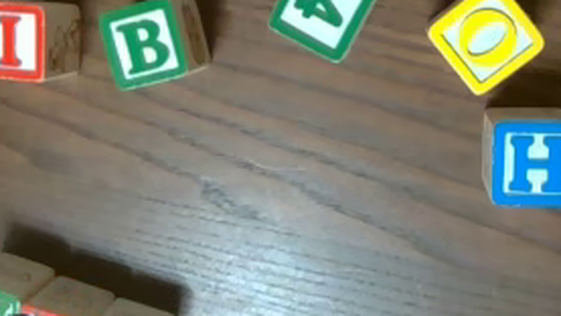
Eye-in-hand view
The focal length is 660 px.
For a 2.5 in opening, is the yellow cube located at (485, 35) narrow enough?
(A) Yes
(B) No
A
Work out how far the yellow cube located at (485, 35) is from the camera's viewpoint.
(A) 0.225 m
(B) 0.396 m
A
